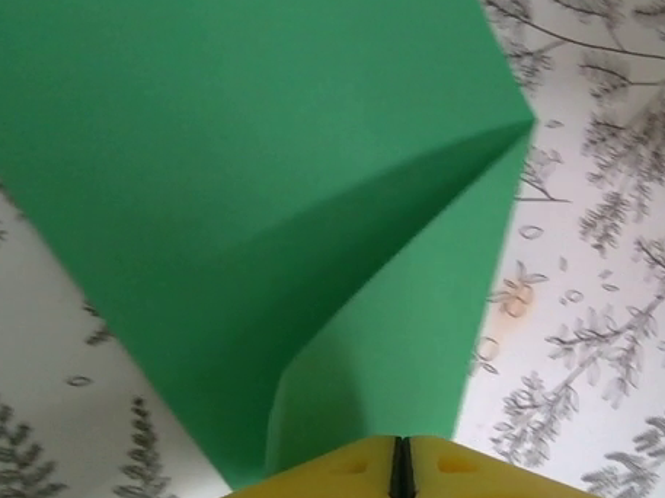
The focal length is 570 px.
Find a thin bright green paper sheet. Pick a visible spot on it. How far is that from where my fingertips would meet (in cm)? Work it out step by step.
Where the fingertips would meet: pixel (402, 460), depth ≈ 9.4 cm
Thin bright green paper sheet: pixel (249, 109), depth ≈ 10.2 cm
Ahead = object depth − fingertip depth = 10.2 − 9.4 = 0.8 cm
Right of the fingertips ≈ -2.8 cm
Down from the fingertips ≈ -6.0 cm
Distance = √(ahead² + right² + down²) = √(0.8² + (-2.8)² + (-6.0)²) = 6.7 cm
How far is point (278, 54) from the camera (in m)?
0.104
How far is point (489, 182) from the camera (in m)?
0.130
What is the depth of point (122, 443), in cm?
9.9
